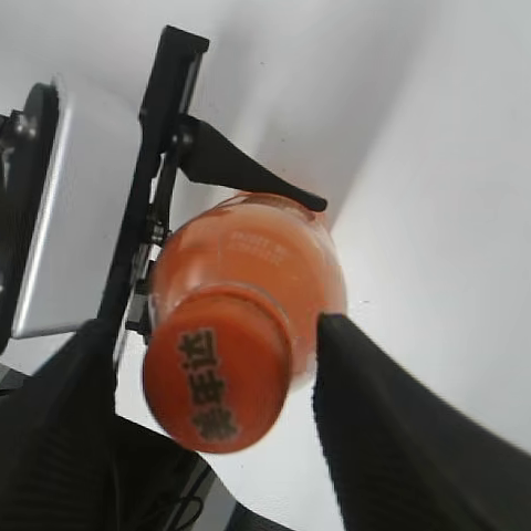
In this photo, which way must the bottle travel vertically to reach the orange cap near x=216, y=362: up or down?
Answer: Down.
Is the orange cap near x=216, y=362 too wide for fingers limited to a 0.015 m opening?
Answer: Yes.
